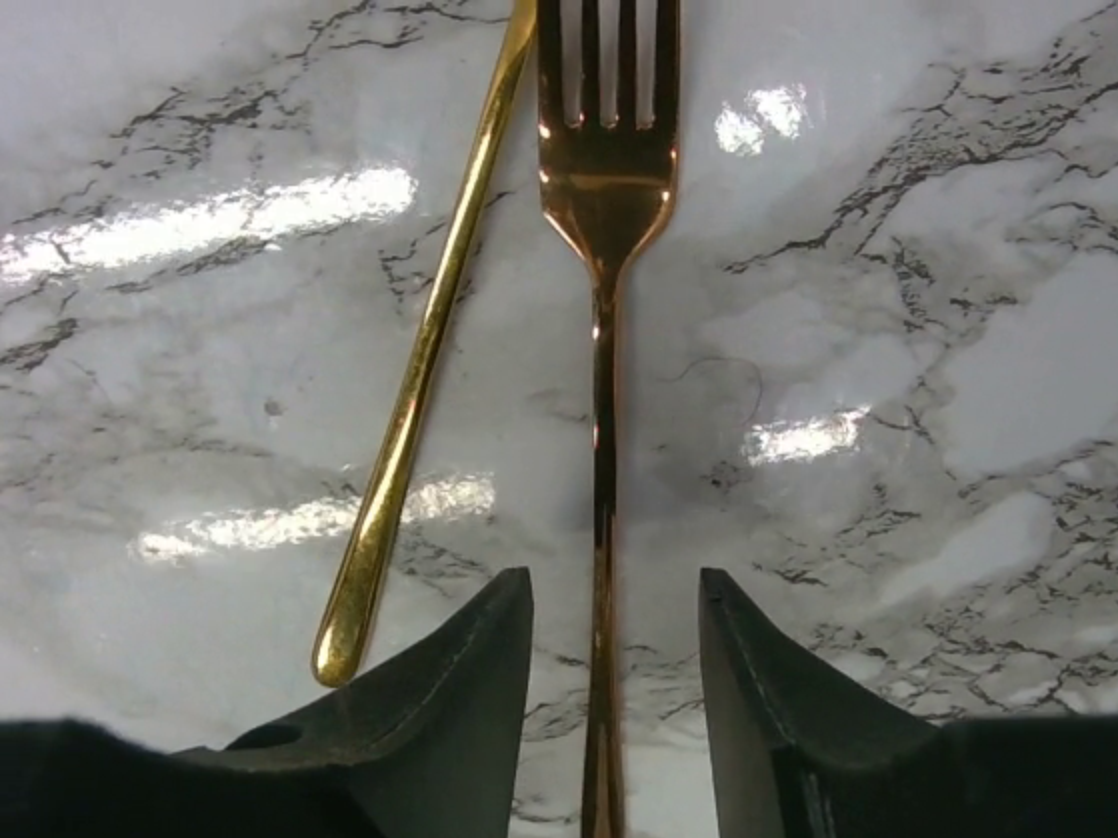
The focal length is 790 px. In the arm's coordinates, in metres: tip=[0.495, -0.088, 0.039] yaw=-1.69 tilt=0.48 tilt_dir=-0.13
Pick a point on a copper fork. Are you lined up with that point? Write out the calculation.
Copper fork: at (607, 171)
Spot straight below the gripper: (616, 544)
Error right in the image ≈ 0.000 m
Error up in the image ≈ 0.074 m
Image right, in the arm's axes = (cos(yaw), sin(yaw)) = (cos(-1.69), sin(-1.69)) = (-0.119, -0.993)
Image up, in the arm's axes = (-sin(yaw), cos(yaw)) = (0.993, -0.119)
Move = error right × image right + error up × image up = 0.000 × (-0.119, -0.993) + 0.074 × (0.993, -0.119) = (0.073, -0.009) m
Goal = tip + move = (0.495, -0.088) + (0.073, -0.009) = (0.568, -0.097) m
Length of the move = √(0.073² + (-0.009)²) = 0.074 m
Lined up (within 0.02 m)? 0.074 ≥ 0.02, so no
